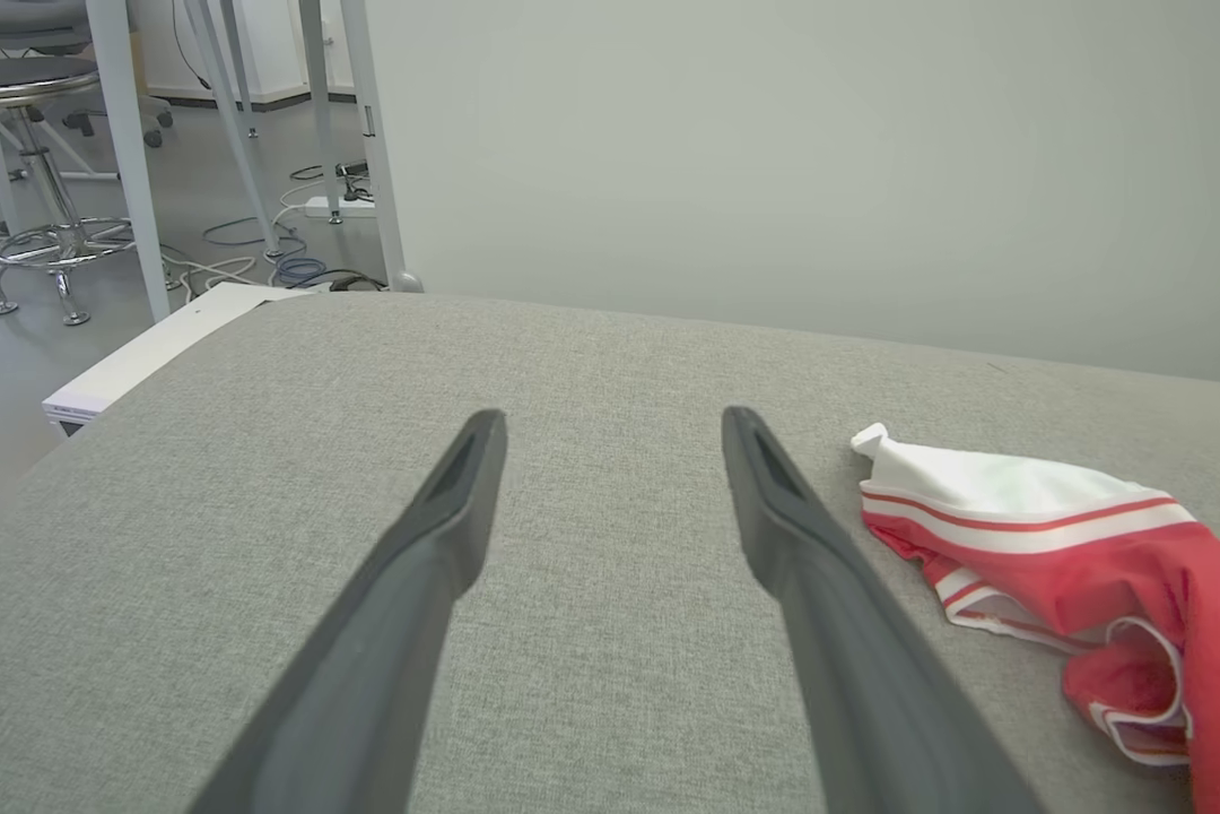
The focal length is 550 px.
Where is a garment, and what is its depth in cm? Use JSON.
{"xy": [1069, 557], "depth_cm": 21.7}
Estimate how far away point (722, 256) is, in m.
0.662
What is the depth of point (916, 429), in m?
0.344
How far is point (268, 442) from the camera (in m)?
0.314
